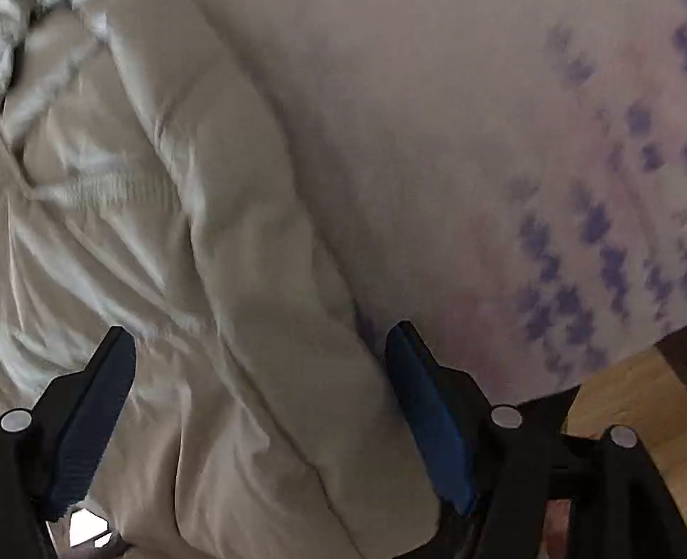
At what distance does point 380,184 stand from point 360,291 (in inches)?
1.25

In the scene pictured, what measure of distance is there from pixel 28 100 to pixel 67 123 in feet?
0.123

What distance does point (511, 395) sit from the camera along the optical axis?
0.369ft

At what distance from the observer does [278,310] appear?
10.2cm

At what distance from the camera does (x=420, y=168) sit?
0.361 feet

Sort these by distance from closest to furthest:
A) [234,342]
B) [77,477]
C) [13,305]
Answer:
[77,477] → [234,342] → [13,305]

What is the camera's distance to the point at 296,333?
0.340 feet

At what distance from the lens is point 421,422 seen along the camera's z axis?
9.9cm

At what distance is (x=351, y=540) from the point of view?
0.105 m

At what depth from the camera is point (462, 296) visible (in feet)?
0.372

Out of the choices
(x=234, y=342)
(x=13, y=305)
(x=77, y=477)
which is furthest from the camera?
(x=13, y=305)

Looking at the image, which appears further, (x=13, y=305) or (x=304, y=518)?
(x=13, y=305)

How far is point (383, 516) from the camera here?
4.20 inches

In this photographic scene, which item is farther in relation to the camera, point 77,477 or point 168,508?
point 168,508

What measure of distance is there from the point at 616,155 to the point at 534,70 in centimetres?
2.8

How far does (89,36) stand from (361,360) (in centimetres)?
13.6

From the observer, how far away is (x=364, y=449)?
0.107m

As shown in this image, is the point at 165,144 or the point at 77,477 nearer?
the point at 77,477

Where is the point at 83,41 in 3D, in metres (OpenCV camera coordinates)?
(-0.087, -0.081, 0.112)

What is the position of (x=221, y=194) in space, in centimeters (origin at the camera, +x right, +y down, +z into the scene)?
(-3.0, -2.1, 10.1)

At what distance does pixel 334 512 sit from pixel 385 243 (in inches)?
2.96

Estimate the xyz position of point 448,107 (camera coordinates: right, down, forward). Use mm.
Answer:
(28, -42, 102)

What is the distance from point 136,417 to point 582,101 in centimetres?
16.6
